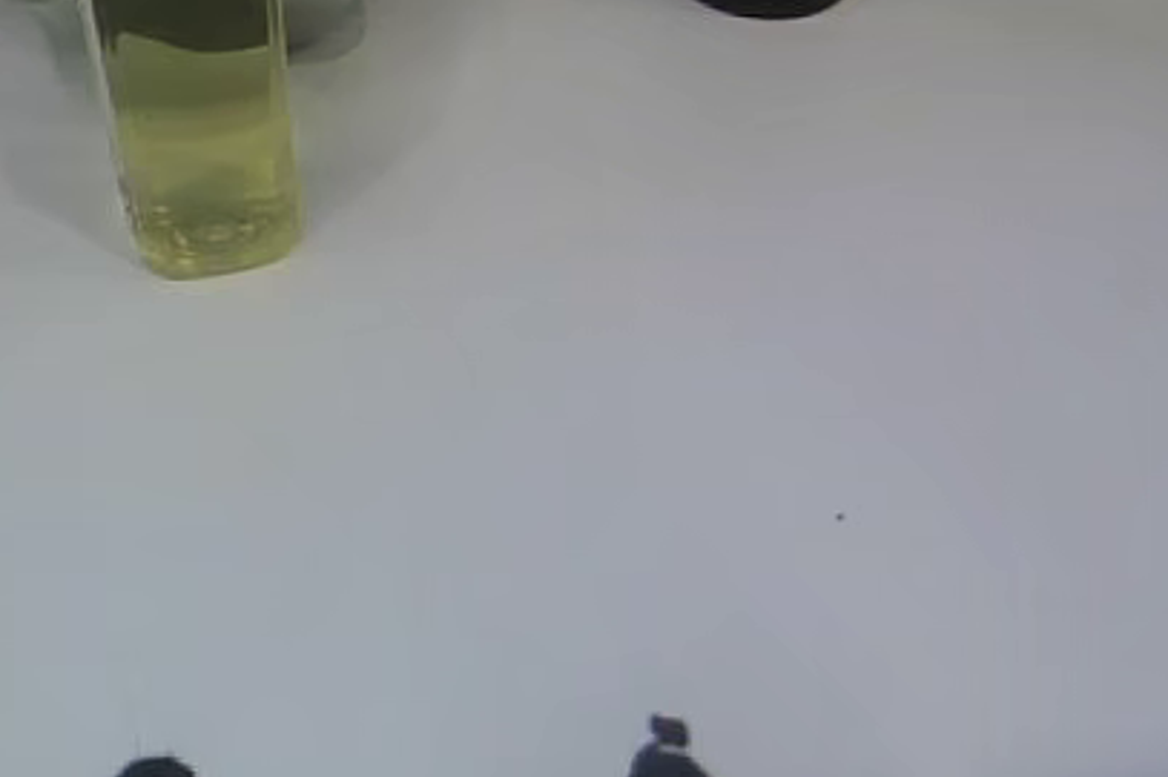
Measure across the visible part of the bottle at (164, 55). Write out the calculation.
Real size ≈ 6.1 cm
Edge pixels: (95, 66), (282, 37)
Size in pixels = √((282 − 95)² + (66 − 37)²) = 189 px
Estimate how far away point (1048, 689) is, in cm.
39.8
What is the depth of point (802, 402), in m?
0.466
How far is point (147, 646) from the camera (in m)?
0.410
